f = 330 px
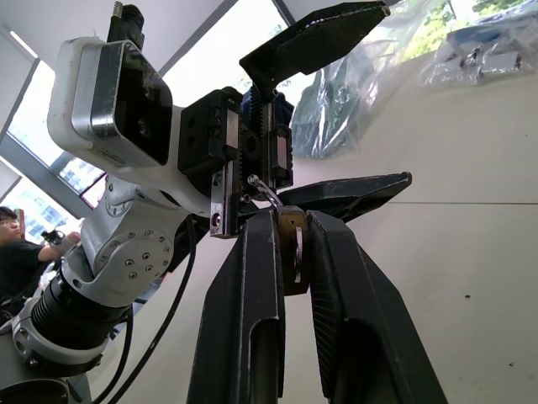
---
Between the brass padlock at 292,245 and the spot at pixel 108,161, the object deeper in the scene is the spot at pixel 108,161.
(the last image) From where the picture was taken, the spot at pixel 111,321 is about 228 mm away.
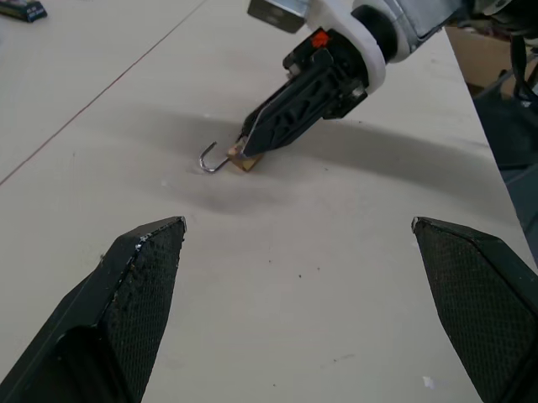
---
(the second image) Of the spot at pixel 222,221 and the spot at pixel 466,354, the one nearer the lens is the spot at pixel 466,354.
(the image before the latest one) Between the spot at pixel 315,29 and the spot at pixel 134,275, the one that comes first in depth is the spot at pixel 315,29.
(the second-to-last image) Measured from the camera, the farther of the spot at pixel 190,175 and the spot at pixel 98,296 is the spot at pixel 98,296.
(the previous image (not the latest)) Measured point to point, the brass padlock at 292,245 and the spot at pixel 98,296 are 172 mm apart.
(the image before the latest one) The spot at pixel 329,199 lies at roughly 159 mm from the camera.
